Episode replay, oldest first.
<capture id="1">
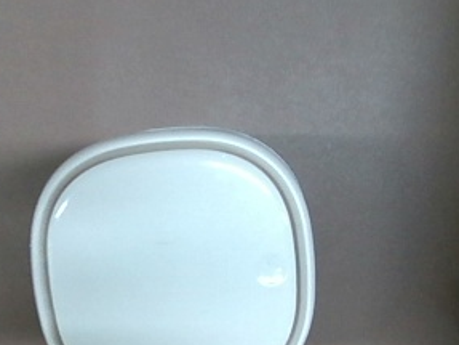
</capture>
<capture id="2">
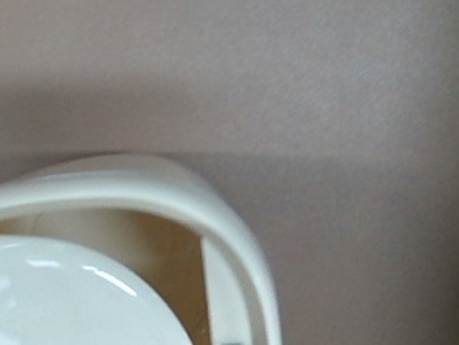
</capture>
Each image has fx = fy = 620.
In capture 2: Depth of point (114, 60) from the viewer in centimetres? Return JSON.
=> {"result_cm": 31.0}
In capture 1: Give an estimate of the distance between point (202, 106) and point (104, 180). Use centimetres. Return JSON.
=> {"result_cm": 14.8}
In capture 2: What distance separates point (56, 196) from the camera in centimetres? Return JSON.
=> {"result_cm": 18.8}
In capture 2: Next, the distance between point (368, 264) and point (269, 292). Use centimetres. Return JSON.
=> {"result_cm": 15.0}
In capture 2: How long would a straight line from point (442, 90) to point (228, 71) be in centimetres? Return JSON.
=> {"result_cm": 10.7}
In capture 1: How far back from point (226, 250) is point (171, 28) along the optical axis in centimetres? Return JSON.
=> {"result_cm": 12.6}
